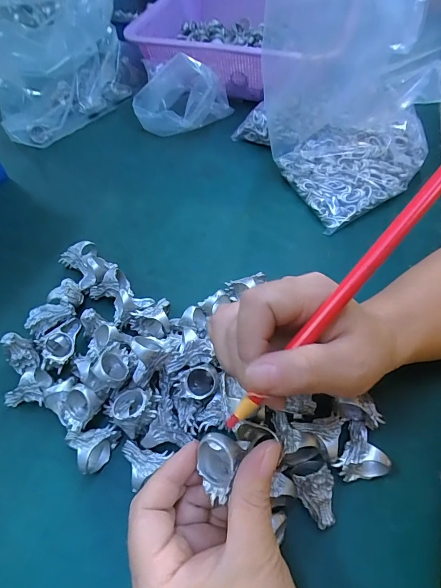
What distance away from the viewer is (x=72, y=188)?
1.426ft

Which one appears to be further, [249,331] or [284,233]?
[284,233]

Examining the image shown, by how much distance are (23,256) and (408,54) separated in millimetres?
419

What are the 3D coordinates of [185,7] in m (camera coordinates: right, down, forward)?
(-0.061, -0.496, 0.592)

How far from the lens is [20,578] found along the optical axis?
220 millimetres

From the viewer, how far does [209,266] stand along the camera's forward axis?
349 mm

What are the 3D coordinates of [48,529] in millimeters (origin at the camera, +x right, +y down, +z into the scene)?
(-117, 160, 232)

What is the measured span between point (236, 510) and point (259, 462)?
0.079ft

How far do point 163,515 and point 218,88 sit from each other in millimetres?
501

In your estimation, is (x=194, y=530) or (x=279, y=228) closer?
(x=194, y=530)

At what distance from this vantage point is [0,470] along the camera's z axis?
255mm

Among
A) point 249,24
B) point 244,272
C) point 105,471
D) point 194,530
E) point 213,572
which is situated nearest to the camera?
point 213,572

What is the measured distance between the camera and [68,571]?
21.9cm

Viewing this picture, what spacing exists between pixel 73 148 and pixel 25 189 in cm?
9.2

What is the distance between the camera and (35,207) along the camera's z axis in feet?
1.38

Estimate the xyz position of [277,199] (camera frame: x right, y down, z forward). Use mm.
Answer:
(65, -109, 396)

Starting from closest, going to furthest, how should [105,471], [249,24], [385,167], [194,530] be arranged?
1. [194,530]
2. [105,471]
3. [385,167]
4. [249,24]

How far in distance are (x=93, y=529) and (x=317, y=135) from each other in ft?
1.45

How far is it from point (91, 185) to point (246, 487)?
398mm

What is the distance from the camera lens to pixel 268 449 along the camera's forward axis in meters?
0.17

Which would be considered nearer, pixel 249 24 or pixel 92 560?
pixel 92 560

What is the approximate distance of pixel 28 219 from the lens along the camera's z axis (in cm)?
40.6

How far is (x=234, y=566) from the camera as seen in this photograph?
5.92 inches
